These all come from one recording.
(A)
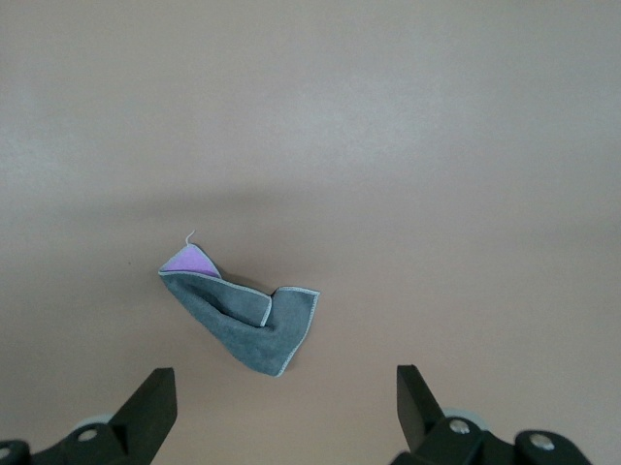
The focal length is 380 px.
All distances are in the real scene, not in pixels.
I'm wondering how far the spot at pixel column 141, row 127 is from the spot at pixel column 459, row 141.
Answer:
43.6 centimeters
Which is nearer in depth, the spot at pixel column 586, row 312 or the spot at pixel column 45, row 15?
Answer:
the spot at pixel column 45, row 15
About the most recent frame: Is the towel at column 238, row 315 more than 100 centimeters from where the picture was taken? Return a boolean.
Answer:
false
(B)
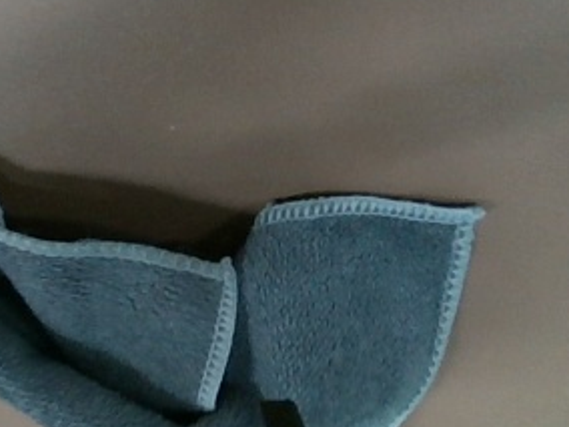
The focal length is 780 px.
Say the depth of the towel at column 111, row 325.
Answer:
24.3 centimeters
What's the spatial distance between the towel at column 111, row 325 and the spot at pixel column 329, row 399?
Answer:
7.2 centimeters
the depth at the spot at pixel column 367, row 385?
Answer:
25.6 centimeters
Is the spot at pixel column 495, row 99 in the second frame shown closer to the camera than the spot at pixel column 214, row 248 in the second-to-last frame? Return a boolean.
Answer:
true
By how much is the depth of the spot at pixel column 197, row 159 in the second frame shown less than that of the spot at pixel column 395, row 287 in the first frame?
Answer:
33.0 centimeters
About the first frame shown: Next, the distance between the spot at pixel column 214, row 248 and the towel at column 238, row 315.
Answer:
10.2 centimeters
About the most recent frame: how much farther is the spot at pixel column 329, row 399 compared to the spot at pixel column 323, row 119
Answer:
3.5 centimeters
